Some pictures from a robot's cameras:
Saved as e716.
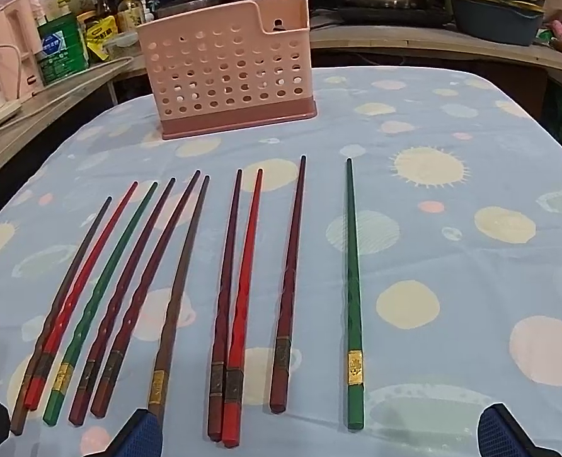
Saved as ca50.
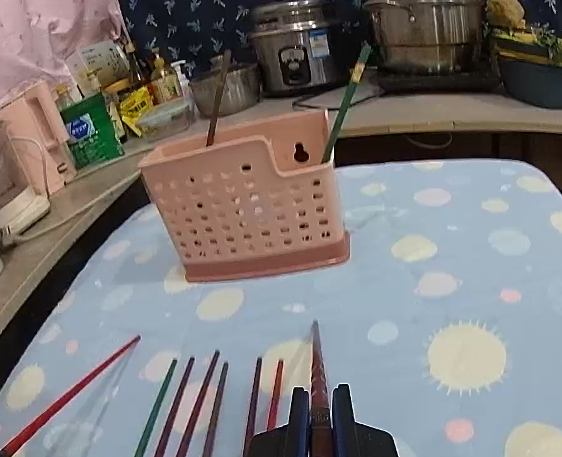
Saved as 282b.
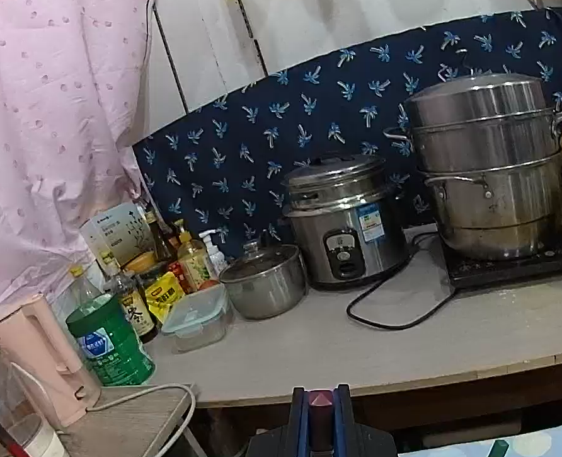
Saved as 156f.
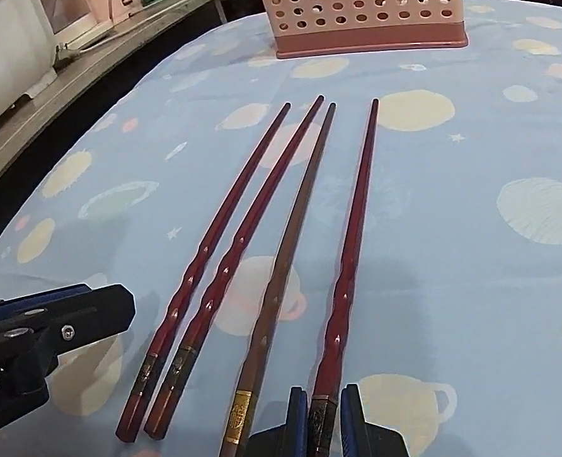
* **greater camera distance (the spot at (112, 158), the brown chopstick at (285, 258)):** spot at (112, 158)
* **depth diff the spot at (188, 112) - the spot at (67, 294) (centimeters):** 19
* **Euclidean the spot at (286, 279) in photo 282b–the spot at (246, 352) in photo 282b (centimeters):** 19
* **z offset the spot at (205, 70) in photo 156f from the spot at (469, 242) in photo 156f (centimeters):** 26
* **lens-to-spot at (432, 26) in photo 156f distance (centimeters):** 30
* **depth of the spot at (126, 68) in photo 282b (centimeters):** 110
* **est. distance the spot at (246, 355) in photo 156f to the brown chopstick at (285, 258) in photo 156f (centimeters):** 5
